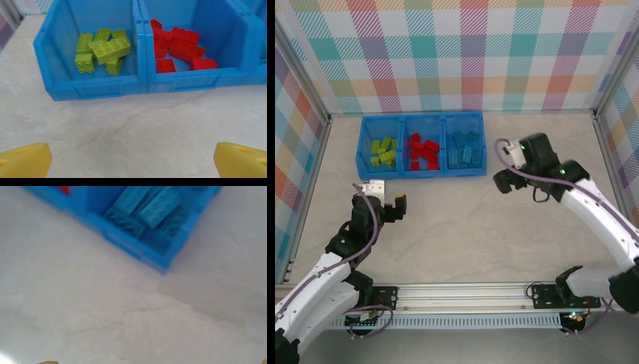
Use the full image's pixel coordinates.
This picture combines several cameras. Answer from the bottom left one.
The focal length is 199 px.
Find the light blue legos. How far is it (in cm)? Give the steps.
Location: (149, 205)
Edges: (144, 222), (176, 192)
Apparent span = √((176 - 144)² + (222 - 192)²) = 44 px
Physical span ≈ 7.0 cm
Depth = focal length × physical span / apparent span = 199 × 7.0 / 44 = 31.7 cm
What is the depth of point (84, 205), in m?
0.269
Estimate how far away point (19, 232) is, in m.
0.323
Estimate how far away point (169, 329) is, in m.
0.316
